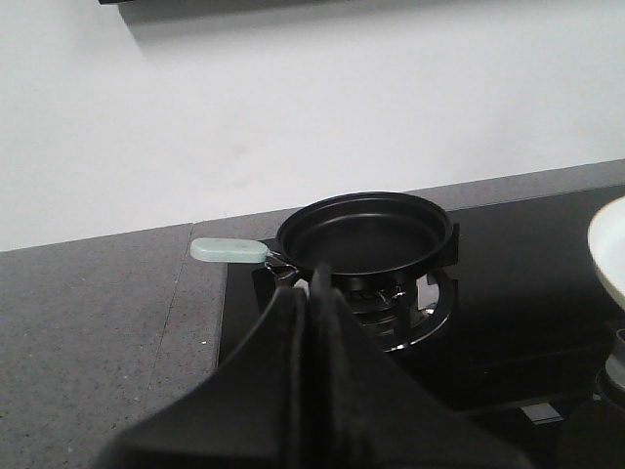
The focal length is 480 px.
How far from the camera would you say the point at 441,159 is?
73.8 cm

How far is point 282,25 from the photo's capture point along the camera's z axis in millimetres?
628

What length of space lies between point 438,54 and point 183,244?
1.454 ft

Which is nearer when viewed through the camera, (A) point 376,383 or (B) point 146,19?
(A) point 376,383

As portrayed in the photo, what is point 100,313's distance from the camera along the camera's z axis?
1.764 ft

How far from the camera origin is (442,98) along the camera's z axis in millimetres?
695

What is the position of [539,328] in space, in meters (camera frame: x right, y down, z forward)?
(0.202, 0.103, 0.431)

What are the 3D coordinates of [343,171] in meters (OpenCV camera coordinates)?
(0.045, -0.063, 0.727)

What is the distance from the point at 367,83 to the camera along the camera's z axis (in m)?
0.67

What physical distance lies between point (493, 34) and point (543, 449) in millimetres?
537

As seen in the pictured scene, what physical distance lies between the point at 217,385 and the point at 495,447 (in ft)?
0.13

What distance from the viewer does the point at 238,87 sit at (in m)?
0.66

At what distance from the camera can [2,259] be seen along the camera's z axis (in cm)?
68.9

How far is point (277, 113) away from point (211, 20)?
14.7cm

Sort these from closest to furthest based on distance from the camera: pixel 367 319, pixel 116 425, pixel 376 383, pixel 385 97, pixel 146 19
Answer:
pixel 376 383
pixel 116 425
pixel 367 319
pixel 146 19
pixel 385 97

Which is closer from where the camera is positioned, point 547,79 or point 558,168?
point 547,79

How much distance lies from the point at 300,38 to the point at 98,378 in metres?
0.47

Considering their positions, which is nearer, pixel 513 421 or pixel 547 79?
pixel 513 421

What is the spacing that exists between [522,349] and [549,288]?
0.10 metres

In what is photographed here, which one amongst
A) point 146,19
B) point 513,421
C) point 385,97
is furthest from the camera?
point 385,97

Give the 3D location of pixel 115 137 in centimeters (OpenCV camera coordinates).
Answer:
(-27.2, -10.4, 66.3)

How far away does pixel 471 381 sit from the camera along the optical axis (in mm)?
383

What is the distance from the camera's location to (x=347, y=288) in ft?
1.30
